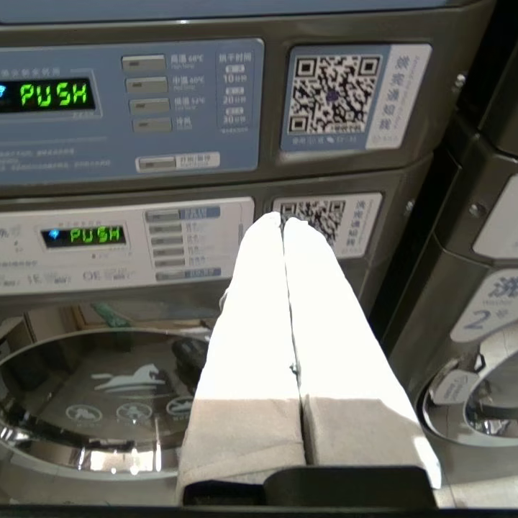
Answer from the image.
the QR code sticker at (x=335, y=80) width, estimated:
6.1 centimeters
